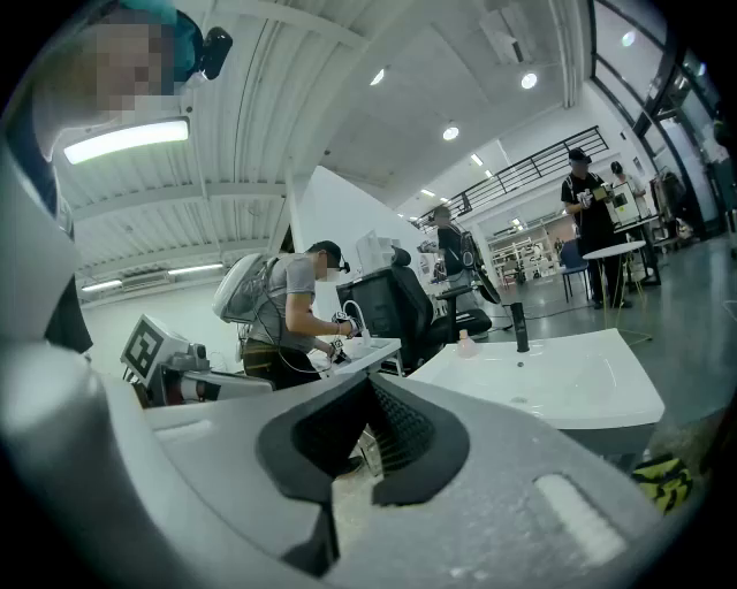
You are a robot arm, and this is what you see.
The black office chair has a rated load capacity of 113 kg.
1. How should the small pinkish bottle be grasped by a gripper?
Gently and upright, without squeezing
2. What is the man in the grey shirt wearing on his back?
A light-coloured backpack
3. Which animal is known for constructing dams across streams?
The beaver
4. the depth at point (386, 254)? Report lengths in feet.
9.1 feet
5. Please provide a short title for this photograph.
People at Work in a Bright Workshop
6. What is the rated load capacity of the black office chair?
113 kg
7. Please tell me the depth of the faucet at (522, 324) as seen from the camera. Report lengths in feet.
1.5 feet
